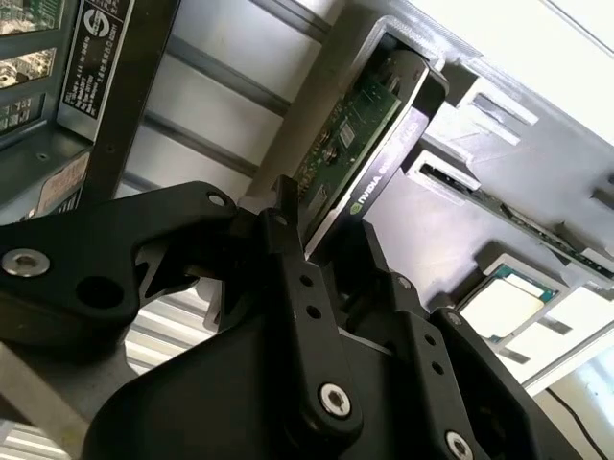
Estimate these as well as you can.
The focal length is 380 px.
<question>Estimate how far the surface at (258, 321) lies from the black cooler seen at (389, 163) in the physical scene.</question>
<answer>7.1cm</answer>
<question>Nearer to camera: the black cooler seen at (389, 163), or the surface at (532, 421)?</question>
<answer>the surface at (532, 421)</answer>
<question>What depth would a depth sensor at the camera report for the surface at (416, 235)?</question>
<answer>22.4cm</answer>
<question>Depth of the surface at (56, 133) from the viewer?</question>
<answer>17.2cm</answer>
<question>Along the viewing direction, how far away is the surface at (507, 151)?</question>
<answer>19.6cm</answer>
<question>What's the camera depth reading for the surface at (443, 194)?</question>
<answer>18.3cm</answer>
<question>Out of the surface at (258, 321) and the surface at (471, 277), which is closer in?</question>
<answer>the surface at (258, 321)</answer>
